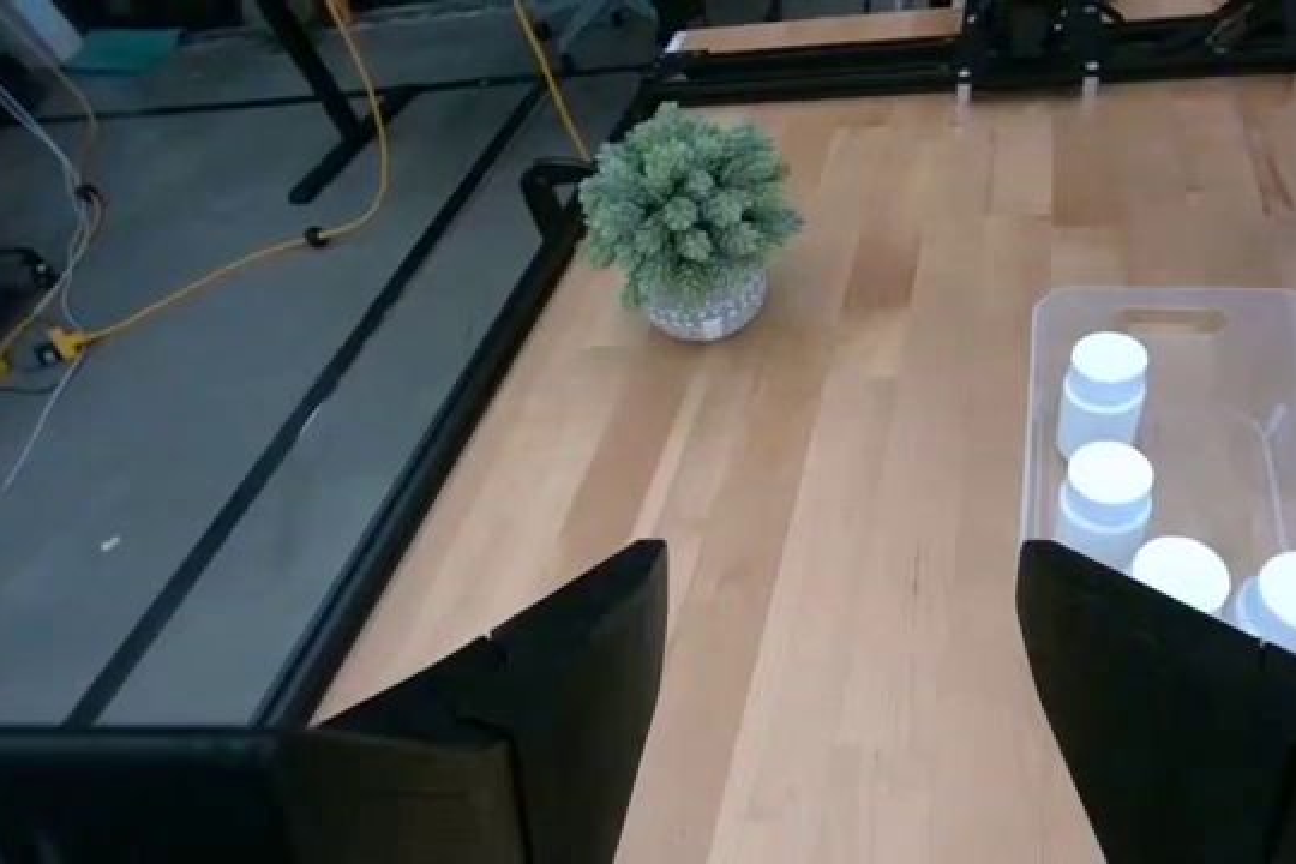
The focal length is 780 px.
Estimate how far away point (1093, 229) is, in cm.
58.2
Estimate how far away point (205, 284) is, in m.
2.684
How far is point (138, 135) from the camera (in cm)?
372.5
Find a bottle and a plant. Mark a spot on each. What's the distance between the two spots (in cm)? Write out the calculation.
Bottle: at (1110, 358), depth ≈ 40.0 cm
Plant: at (692, 217), depth ≈ 48.4 cm
Difference in the image plane ≈ 24.3 cm
Depth difference = 48.4 − 40.0 = 8.4 cm
Distance = √(difference in the image plane² + depth difference²) = √(24.3² + 8.4²) = 25.7 cm
